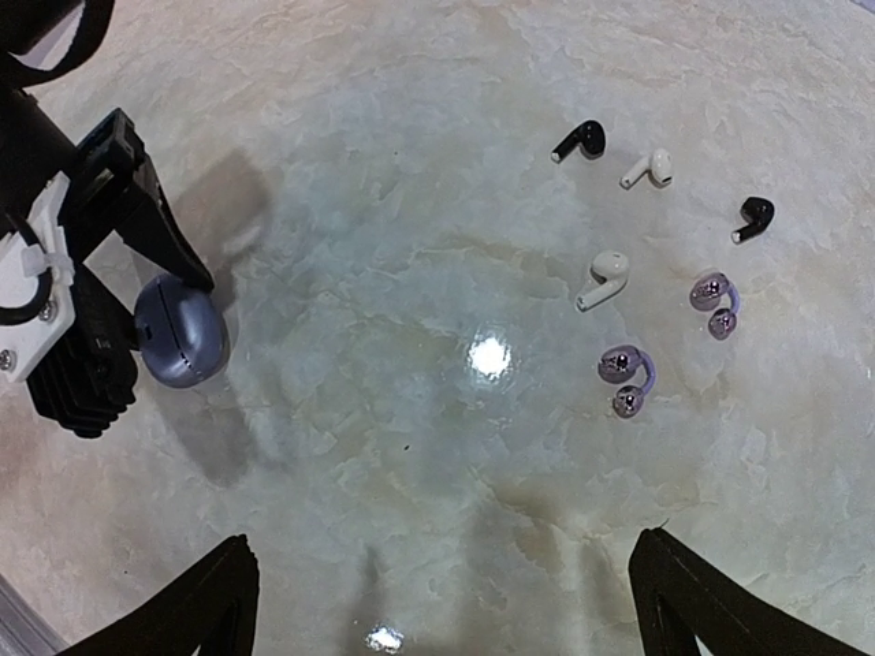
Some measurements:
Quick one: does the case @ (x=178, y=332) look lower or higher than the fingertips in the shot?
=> higher
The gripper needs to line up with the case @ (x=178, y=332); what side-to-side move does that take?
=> left by 12.8 centimeters
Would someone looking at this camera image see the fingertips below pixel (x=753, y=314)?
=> yes
